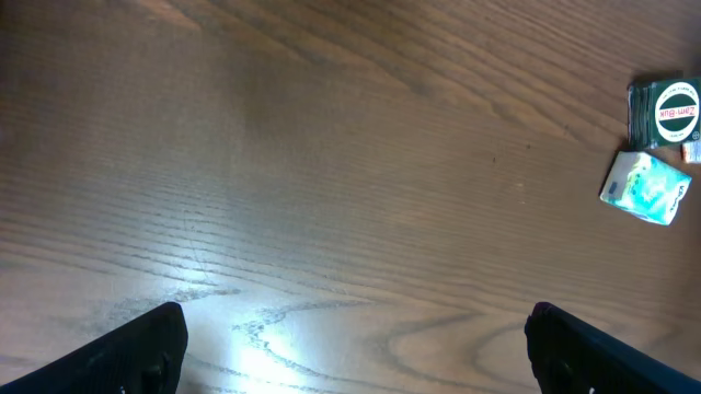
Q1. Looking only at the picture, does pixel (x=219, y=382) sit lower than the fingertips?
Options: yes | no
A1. yes

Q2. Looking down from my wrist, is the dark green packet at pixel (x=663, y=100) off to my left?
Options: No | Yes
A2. No

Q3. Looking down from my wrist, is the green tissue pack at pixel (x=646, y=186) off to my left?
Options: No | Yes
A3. No

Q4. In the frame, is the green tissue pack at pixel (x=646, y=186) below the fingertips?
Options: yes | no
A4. no

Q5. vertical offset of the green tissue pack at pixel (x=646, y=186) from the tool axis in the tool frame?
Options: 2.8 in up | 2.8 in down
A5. 2.8 in down

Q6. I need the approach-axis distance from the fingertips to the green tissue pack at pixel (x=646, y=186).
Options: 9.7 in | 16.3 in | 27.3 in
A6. 9.7 in

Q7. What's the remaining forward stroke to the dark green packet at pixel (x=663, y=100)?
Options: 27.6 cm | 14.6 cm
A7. 27.6 cm

